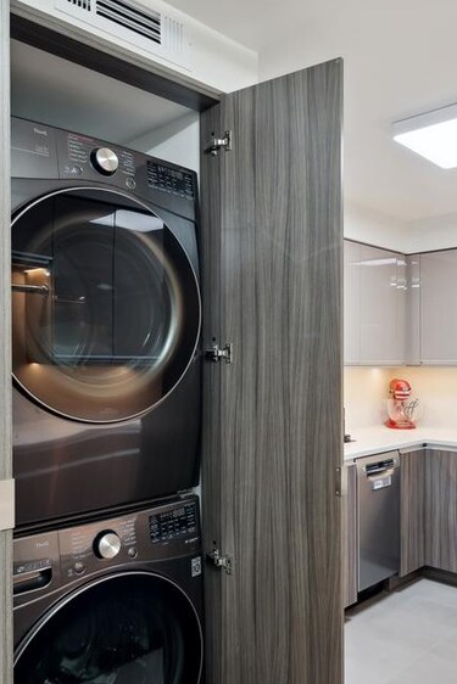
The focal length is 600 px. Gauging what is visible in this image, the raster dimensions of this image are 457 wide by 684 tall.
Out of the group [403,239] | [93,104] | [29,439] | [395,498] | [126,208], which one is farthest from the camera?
[403,239]

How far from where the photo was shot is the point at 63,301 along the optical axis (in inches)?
63.2

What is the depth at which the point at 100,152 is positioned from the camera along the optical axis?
171 cm

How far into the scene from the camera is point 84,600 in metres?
1.53

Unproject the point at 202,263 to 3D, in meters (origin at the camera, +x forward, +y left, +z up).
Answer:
(1.98, 0.08, 0.24)

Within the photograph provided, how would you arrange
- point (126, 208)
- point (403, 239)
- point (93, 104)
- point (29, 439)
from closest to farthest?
point (29, 439) < point (126, 208) < point (93, 104) < point (403, 239)

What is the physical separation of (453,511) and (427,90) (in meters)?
2.51

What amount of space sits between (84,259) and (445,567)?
319cm

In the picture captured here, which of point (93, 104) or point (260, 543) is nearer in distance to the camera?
point (260, 543)

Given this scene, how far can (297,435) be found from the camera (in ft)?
5.49

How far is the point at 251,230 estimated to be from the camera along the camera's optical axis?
5.96 ft

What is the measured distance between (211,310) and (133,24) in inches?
31.1

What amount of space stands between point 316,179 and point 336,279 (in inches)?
10.9

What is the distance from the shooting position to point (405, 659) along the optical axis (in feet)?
9.11

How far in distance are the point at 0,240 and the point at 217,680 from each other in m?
1.49

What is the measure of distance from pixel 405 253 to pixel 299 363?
306 centimetres

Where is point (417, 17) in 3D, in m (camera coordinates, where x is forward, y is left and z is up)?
(1.96, -0.59, 0.99)

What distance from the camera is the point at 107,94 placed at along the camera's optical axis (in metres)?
2.00

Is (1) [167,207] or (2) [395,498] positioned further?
(2) [395,498]

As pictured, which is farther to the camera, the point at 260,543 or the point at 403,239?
the point at 403,239

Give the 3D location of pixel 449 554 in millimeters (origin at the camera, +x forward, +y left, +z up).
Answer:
(3676, -1444, -1389)

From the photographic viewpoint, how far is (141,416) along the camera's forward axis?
67.9 inches

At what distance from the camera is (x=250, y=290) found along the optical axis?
182 centimetres
